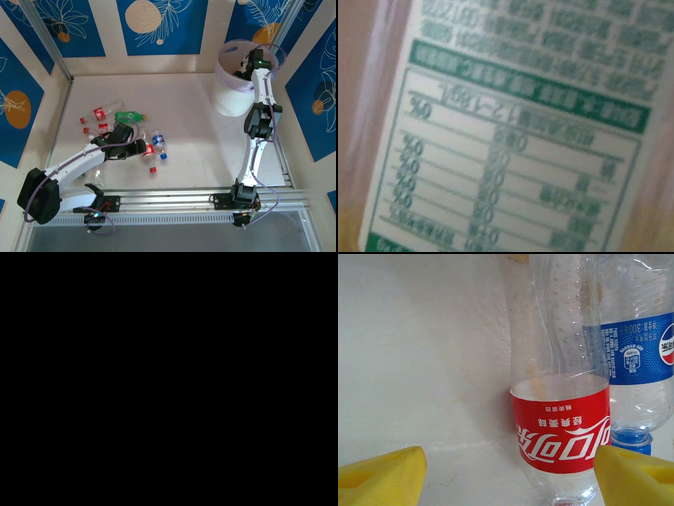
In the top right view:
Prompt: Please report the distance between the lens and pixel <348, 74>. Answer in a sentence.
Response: Its depth is about 21.2 cm.

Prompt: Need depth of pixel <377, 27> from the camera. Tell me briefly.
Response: About 20.0 cm.

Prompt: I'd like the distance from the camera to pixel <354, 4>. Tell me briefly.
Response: Approximately 21.6 cm.

